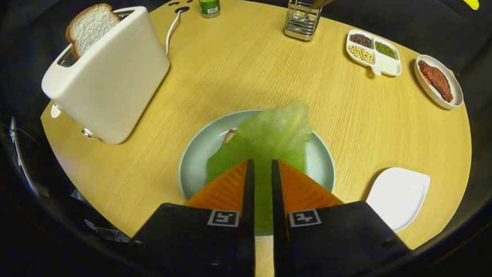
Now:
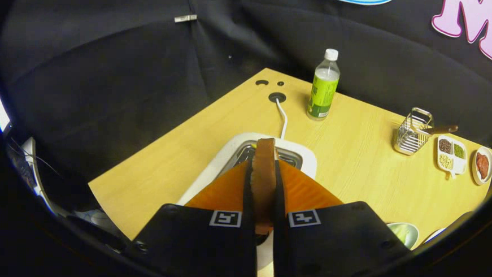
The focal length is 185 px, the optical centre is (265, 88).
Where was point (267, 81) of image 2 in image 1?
[178, 2]
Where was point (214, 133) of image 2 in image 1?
hidden
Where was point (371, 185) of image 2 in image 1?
[244, 61]
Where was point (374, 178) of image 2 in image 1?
[249, 56]
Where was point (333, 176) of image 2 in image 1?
[205, 54]
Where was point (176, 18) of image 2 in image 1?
out of view
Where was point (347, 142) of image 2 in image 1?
[229, 31]
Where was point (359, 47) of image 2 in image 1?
out of view
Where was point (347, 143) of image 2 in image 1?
[229, 32]
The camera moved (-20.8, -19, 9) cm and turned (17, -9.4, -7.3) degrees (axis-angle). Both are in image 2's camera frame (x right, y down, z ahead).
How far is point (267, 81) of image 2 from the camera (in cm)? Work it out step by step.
Same point in image 1: (178, 2)
Lens distortion: too large to triangulate
Estimated depth ≈ 69.6 cm
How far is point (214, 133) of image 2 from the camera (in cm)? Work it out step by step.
Same point in image 1: hidden, so can't triangulate
Estimated depth ≈ 45.3 cm
